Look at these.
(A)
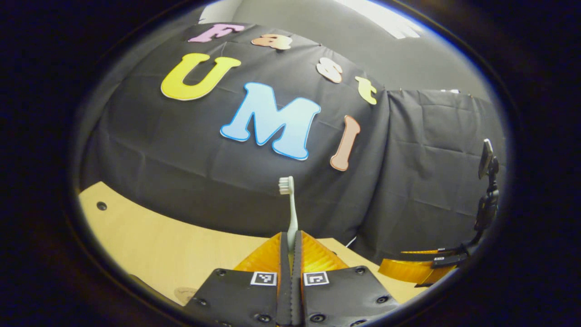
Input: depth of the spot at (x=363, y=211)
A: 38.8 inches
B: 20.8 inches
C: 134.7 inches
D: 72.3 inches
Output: A
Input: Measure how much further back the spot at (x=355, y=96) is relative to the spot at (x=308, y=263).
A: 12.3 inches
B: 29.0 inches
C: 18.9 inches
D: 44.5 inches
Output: B
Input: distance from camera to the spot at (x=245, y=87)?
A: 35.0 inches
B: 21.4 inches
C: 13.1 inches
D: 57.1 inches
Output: B
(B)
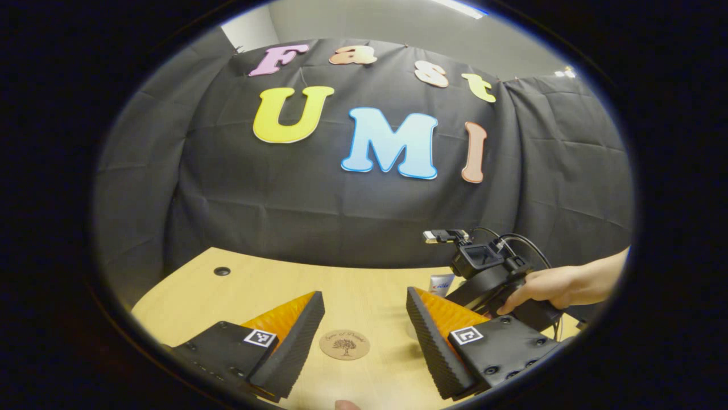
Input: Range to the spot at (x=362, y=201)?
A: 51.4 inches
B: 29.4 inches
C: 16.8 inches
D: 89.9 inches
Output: B
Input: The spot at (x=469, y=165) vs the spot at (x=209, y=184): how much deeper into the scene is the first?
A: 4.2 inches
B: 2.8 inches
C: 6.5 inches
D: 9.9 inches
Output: C
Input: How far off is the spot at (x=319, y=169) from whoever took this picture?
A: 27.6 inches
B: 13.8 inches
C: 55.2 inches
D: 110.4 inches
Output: A
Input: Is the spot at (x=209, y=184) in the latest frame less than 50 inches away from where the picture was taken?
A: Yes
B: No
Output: A
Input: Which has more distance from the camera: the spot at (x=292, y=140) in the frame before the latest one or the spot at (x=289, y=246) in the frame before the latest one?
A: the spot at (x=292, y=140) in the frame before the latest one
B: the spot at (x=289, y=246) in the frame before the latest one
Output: A
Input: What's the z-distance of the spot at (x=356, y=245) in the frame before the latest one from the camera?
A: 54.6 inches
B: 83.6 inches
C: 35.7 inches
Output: C
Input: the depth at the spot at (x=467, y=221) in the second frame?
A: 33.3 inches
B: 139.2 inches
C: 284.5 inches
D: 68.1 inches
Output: A
